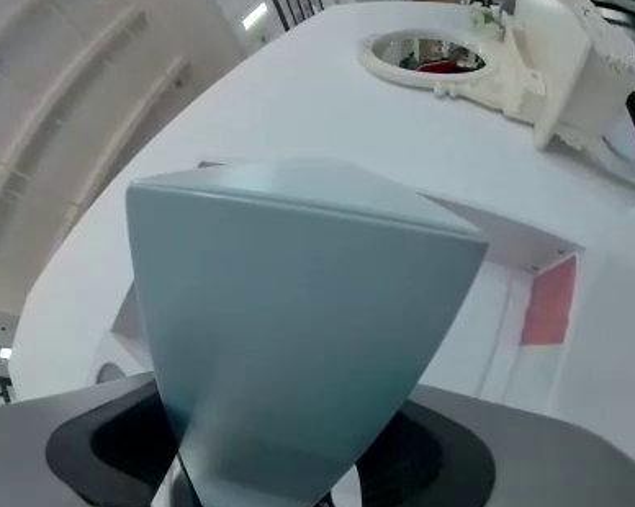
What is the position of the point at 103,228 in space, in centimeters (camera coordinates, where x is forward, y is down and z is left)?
(124.1, -17.0, 138.0)

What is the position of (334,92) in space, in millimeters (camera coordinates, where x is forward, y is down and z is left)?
(1111, -794, -109)

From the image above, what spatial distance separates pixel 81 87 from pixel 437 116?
5529mm

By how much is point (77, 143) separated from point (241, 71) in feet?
13.599

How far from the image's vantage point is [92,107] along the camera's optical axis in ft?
9.824

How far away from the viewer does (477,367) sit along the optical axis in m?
0.633

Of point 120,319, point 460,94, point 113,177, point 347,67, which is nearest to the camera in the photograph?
point 120,319

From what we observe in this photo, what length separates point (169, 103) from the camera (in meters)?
4.278

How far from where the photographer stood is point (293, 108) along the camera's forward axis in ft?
3.718

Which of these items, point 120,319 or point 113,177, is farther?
point 113,177

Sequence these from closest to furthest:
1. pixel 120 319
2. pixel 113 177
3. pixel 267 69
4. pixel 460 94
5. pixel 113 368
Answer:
pixel 113 368
pixel 120 319
pixel 460 94
pixel 267 69
pixel 113 177

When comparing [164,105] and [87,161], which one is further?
[164,105]

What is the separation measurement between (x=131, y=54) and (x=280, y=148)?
534.1cm

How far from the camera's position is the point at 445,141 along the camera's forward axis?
0.879 m

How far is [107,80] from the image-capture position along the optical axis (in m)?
3.046

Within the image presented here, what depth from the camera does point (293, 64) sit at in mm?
1306

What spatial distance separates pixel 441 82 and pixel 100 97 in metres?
5.472

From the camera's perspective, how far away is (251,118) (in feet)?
3.908

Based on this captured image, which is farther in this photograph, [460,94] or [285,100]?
[285,100]

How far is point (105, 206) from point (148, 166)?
45.5cm

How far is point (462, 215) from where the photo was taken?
581 millimetres

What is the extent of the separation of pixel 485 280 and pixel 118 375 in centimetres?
117.6

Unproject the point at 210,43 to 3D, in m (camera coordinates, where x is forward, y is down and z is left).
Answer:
(4.196, -4.784, 2.194)
